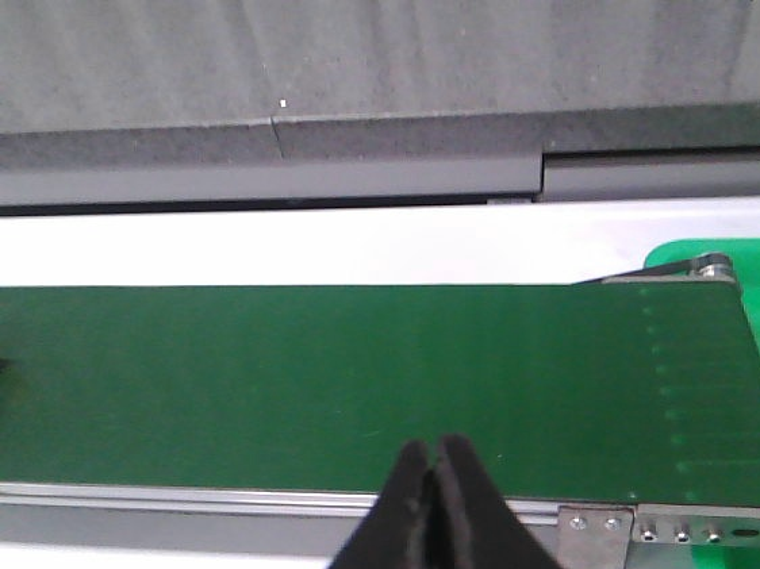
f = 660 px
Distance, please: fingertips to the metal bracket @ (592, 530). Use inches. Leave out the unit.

8.9

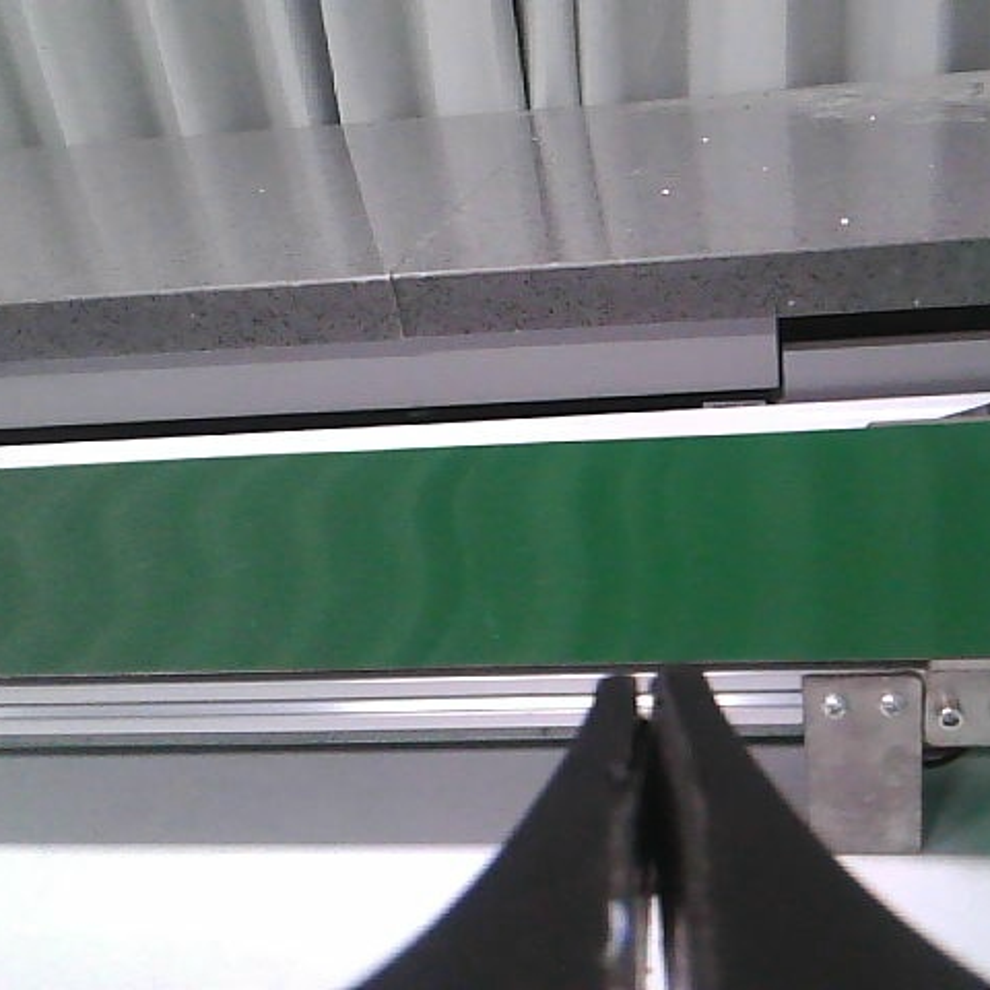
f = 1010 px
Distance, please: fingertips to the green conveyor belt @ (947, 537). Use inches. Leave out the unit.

9.7

